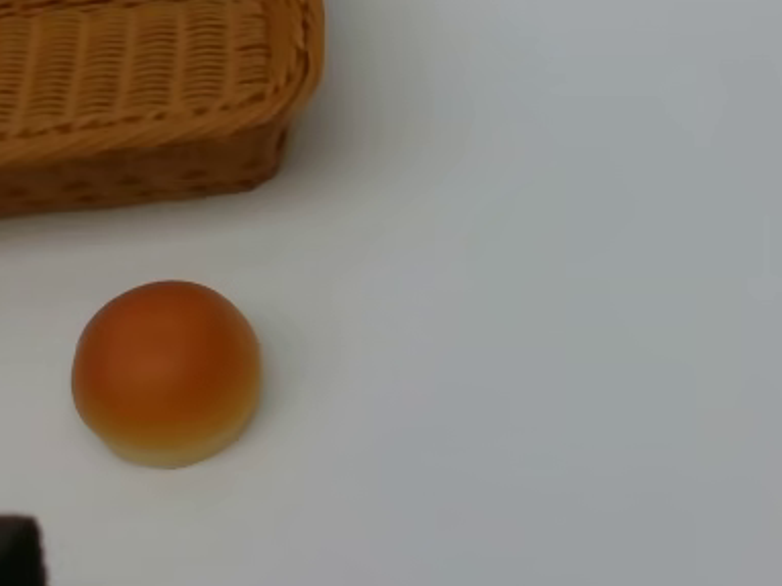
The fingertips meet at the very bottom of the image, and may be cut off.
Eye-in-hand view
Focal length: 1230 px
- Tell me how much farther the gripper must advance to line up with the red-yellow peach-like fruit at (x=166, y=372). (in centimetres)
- ~27.6 centimetres
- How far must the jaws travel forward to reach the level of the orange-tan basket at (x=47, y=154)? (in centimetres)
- ~35.7 centimetres
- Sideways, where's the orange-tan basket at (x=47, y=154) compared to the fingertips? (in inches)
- left 6.0 inches
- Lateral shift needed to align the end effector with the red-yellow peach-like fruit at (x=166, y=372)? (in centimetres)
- left 9.5 centimetres
